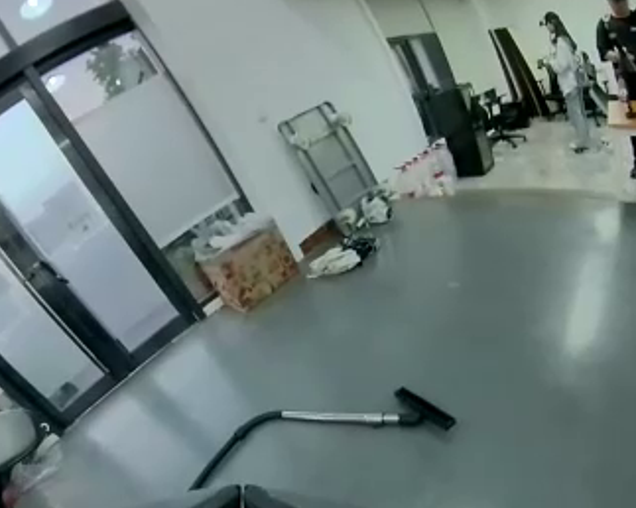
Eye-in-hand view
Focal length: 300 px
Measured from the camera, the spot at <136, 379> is 1860 millimetres away.
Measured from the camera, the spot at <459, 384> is 968 millimetres away.
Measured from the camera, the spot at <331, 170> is 2694 millimetres away.
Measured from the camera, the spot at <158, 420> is 1319 millimetres away.
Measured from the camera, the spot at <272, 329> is 1772 millimetres away.
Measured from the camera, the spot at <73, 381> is 1667 millimetres away.
